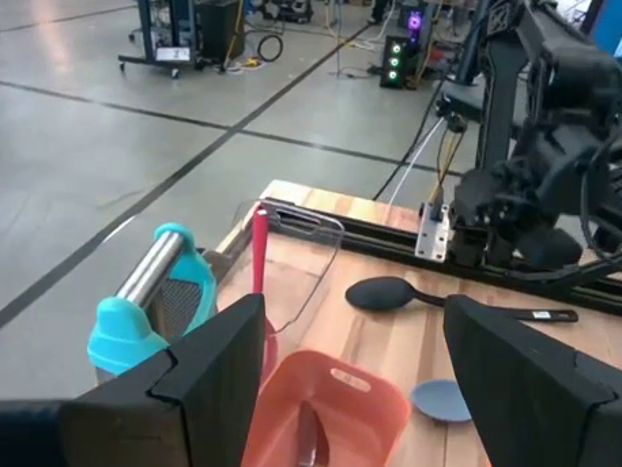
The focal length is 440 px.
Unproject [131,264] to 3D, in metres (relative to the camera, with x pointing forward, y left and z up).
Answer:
(1.975, 0.803, -0.140)

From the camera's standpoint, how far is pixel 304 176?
2704mm

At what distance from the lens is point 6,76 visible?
3730 millimetres

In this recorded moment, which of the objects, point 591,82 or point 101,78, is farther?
point 101,78

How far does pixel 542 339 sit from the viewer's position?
0.258 feet

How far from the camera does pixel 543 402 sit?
67 millimetres

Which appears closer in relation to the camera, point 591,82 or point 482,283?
point 591,82

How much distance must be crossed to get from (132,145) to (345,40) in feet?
10.261

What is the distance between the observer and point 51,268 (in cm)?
192.4

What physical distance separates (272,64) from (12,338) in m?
3.603

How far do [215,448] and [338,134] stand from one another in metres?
3.264

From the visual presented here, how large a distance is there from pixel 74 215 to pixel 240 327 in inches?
97.32

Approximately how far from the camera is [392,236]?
78.3 cm

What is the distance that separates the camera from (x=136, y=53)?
170.17 inches

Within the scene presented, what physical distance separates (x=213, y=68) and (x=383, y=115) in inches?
69.43

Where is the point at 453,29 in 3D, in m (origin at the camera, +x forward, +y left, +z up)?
(4.301, -1.406, 2.009)

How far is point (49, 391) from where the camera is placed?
4.771ft

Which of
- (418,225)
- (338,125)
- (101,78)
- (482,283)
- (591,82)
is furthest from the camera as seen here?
(101,78)

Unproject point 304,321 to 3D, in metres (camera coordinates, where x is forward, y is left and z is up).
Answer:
(0.631, 0.010, -0.127)

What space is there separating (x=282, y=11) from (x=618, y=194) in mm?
5144

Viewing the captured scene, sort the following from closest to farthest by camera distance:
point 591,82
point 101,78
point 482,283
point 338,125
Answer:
point 591,82, point 482,283, point 338,125, point 101,78

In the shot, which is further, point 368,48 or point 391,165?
point 368,48

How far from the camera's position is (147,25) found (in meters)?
3.697
